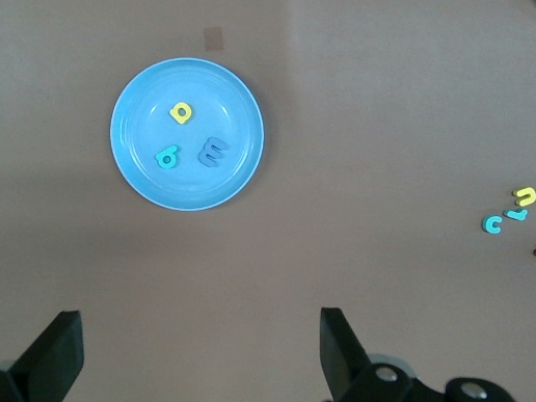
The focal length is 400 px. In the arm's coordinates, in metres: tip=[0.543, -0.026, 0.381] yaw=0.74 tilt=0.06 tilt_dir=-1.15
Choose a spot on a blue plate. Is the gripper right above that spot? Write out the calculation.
Blue plate: pixel (187, 131)
Spot straight below the gripper: (226, 169)
Error right in the picture ≈ -0.051 m
Error up in the picture ≈ 0.052 m
Picture right, in the arm's axes = (cos(yaw), sin(yaw)) = (cos(0.74), sin(0.74)) = (0.738, 0.674)
Picture up, in the arm's axes = (-sin(yaw), cos(yaw)) = (-0.674, 0.738)
Move = error right × picture right + error up × picture up = -0.051 × (0.738, 0.674) + 0.052 × (-0.674, 0.738) = (-0.073, 0.004) m
Target = tip + move = (0.543, -0.026) + (-0.073, 0.004) = (0.470, -0.022) m
Length of the move = √((-0.073)² + 0.004²) = 0.073 m
Lined up (within 0.02 m)? 0.073 ≥ 0.02, so no
